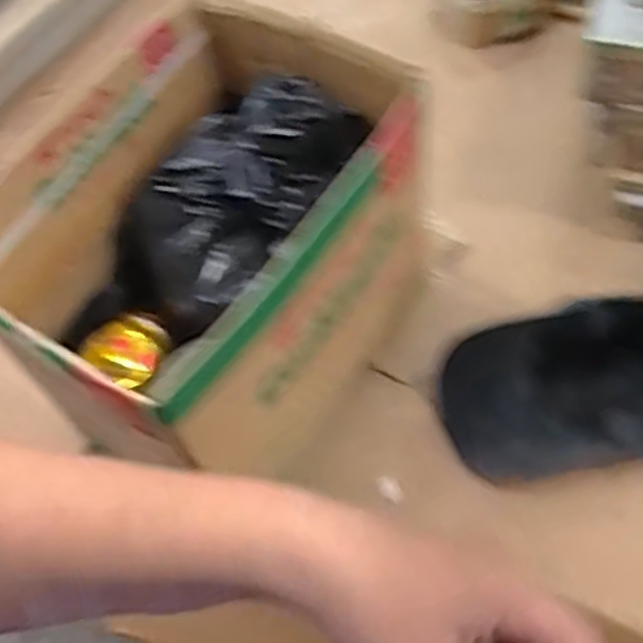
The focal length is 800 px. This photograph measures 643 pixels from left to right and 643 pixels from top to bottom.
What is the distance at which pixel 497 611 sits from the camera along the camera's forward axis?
313mm

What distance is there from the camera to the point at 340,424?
709mm

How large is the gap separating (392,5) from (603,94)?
50.1 centimetres

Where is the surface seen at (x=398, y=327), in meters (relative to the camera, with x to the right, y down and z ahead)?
(0.078, 0.005, 0.798)

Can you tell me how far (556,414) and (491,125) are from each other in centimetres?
41.1

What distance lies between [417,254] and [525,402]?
0.609ft

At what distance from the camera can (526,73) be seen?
1.06m

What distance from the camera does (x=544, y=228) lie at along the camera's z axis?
2.956 ft

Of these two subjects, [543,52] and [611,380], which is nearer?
[611,380]

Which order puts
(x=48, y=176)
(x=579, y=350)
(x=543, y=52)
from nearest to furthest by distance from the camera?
(x=48, y=176) < (x=579, y=350) < (x=543, y=52)

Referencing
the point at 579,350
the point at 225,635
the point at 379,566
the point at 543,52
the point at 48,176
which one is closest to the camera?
the point at 379,566

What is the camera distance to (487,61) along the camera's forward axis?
3.544ft

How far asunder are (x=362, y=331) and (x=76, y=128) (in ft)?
1.03

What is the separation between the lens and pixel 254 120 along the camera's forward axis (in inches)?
26.28

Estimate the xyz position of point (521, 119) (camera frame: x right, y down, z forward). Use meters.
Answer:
(0.254, -0.257, 0.997)

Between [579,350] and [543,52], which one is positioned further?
[543,52]

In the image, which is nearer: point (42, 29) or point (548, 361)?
point (548, 361)

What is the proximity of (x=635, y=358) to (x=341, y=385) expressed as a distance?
0.915ft

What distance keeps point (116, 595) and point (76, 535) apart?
0.112 feet

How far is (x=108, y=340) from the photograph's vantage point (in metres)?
0.72

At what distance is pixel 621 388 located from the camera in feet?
2.44

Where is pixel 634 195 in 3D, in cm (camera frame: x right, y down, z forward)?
(32.6, -13.1, 82.1)

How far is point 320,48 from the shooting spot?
655 mm
